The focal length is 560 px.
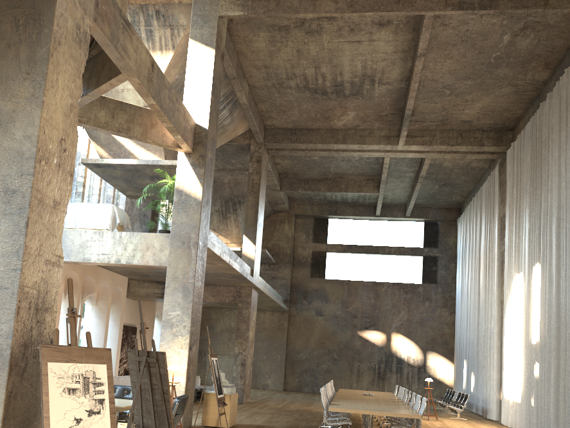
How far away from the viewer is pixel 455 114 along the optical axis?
59.0 ft

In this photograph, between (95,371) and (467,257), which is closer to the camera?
(95,371)

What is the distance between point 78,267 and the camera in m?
15.2

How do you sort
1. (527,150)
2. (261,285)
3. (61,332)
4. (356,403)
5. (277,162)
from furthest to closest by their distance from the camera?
(277,162)
(261,285)
(527,150)
(61,332)
(356,403)

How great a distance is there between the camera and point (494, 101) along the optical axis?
1702 centimetres

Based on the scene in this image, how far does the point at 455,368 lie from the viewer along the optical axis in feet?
81.3

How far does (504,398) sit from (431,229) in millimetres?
12330

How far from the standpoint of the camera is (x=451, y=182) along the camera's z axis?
24.1 m

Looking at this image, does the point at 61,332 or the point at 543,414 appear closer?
the point at 543,414

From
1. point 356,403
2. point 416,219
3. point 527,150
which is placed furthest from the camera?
point 416,219

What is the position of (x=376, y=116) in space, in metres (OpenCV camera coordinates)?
(2.89, -3.04, 18.51)

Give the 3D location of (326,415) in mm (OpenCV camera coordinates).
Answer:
(802, 3826, 10407)

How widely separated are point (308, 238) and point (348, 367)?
6702 millimetres

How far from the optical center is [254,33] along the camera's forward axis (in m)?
14.4

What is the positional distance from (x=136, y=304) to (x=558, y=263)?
45.5 feet

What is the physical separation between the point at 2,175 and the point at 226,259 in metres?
9.54

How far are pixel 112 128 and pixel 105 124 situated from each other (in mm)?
162

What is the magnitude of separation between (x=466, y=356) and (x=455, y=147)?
29.2 feet

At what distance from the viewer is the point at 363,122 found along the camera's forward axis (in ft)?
62.3

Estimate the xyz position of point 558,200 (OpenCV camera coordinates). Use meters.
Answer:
(6.37, -0.30, 13.45)

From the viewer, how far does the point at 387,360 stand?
26.5m

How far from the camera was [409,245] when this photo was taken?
183 ft

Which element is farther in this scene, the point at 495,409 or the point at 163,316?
the point at 495,409
